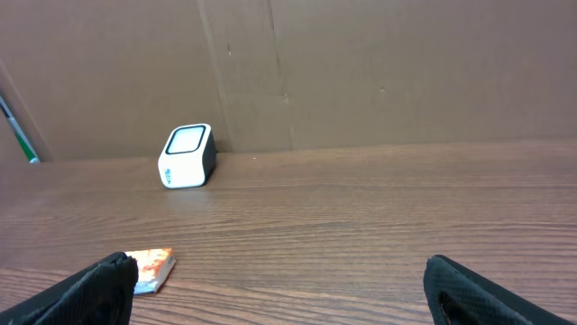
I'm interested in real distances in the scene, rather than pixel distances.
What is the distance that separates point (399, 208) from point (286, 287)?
199mm

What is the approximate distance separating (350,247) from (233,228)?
0.171m

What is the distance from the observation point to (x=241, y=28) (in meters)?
0.570

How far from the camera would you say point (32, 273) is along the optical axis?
0.404 metres

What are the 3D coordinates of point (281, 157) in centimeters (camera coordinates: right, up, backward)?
(-0.9, 0.8, -62.9)

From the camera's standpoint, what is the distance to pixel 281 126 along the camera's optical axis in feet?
2.119

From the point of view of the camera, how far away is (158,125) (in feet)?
2.398

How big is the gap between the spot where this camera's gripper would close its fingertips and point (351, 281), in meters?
0.248

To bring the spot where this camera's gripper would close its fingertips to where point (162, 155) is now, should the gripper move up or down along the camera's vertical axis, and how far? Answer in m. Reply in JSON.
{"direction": "up", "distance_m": 0.045}

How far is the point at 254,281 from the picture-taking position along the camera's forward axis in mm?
333

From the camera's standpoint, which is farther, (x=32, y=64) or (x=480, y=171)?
(x=32, y=64)

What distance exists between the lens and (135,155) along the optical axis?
0.797 metres

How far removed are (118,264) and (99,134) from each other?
33.74 inches

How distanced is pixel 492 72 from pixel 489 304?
56.7 cm

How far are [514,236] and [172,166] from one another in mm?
527

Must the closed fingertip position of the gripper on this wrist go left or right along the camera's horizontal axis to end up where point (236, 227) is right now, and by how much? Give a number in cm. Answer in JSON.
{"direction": "left", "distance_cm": 7.2}

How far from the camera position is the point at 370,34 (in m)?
0.521

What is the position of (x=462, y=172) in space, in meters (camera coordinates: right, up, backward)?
(0.283, -0.019, -0.466)

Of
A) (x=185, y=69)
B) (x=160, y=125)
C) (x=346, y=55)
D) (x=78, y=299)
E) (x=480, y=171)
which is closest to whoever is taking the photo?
(x=78, y=299)

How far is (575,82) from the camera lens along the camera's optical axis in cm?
48.1

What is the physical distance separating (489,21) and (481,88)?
10.9 cm

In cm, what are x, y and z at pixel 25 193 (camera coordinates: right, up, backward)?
(-59.8, -7.4, -66.5)

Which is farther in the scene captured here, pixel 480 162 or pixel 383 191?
pixel 480 162

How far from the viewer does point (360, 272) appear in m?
0.321

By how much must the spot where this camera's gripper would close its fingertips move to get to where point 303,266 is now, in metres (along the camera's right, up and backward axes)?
(0.021, -0.088, -0.247)

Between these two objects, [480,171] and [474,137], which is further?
[474,137]

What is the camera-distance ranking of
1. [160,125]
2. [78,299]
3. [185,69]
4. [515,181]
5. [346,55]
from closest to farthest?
[78,299]
[515,181]
[346,55]
[185,69]
[160,125]
